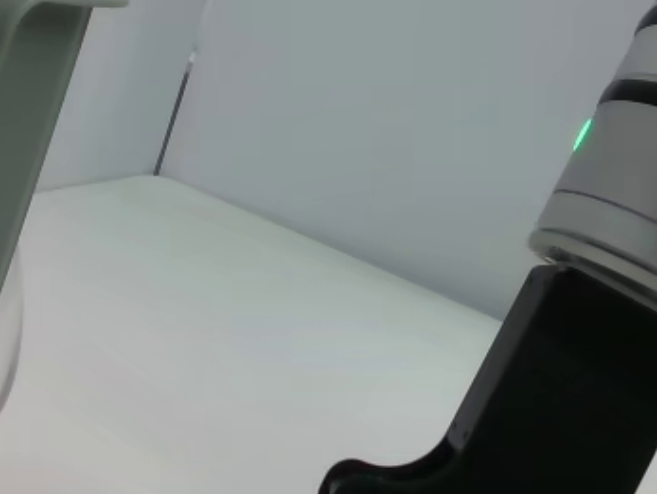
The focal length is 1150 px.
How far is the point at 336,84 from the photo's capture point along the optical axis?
85.3 centimetres

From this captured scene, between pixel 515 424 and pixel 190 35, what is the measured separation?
2.057 ft

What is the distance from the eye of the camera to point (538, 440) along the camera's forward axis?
29.2 centimetres

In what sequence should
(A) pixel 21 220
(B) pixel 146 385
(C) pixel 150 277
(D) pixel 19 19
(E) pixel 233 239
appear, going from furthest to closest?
(E) pixel 233 239 → (C) pixel 150 277 → (B) pixel 146 385 → (A) pixel 21 220 → (D) pixel 19 19

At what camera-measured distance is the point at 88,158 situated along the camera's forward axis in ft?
2.619

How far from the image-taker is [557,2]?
31.49 inches

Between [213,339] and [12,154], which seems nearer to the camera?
[12,154]

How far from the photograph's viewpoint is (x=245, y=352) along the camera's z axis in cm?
60.9

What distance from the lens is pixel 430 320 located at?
76.9 centimetres

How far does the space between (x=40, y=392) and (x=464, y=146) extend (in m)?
0.429

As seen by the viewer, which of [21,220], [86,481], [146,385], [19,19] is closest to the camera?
[19,19]

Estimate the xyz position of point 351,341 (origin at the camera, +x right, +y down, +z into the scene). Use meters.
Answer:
(0.013, 0.055, 0.678)

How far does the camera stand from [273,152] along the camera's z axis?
2.871 feet

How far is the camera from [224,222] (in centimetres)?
83.4

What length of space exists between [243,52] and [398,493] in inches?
24.25

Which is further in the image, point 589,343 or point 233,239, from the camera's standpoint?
point 233,239

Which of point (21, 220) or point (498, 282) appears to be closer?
point (21, 220)

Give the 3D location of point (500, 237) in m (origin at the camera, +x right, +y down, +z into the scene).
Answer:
(0.124, -0.007, 0.836)

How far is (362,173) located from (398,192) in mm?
30

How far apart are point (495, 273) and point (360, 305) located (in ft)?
0.454

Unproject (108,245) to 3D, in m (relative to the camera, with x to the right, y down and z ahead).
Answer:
(-0.134, -0.001, 0.701)

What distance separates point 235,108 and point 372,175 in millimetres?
118

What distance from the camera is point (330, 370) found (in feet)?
2.048
